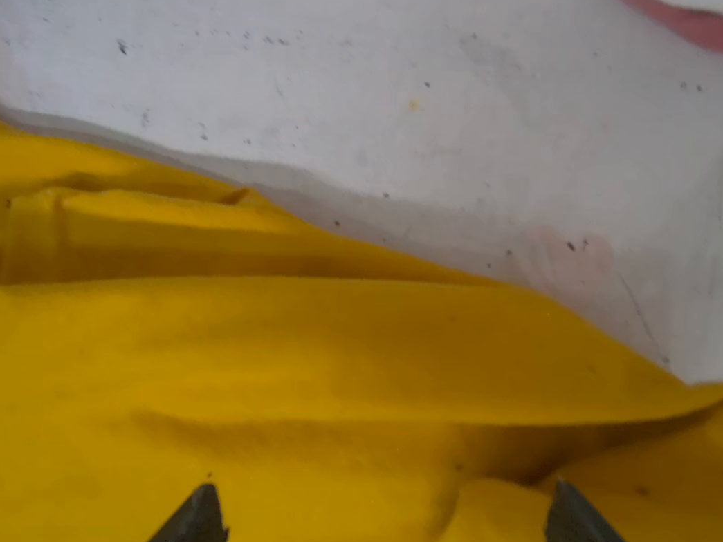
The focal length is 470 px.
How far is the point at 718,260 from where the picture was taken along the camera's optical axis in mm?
174

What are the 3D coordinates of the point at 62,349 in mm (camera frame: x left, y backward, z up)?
(94, -153, -23)

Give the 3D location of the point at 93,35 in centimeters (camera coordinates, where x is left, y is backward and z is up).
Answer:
(11.4, -20.0, 9.5)

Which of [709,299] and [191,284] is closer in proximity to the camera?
[191,284]

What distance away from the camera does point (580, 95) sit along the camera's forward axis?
176 millimetres

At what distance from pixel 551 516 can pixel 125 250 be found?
0.534 ft

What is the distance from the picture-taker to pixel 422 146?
18.6 cm

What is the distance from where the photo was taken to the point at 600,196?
0.178 metres

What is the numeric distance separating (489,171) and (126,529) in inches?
7.21

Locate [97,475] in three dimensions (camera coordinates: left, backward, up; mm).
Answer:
(91, -171, -66)

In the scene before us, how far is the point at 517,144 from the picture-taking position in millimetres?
181

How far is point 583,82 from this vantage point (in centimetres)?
17.6

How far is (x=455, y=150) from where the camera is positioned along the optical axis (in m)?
0.184

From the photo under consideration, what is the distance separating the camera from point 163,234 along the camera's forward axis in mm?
177

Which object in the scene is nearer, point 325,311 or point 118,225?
point 325,311

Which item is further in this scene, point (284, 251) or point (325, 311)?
point (284, 251)

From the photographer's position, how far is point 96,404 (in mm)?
161

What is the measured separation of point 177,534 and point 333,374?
2.72 inches

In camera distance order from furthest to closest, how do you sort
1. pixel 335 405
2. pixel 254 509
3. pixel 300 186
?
pixel 300 186
pixel 254 509
pixel 335 405

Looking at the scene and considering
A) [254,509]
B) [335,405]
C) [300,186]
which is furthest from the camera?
[300,186]

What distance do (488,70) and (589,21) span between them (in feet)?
0.141

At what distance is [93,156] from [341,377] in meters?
0.136

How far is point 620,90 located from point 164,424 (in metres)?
0.204
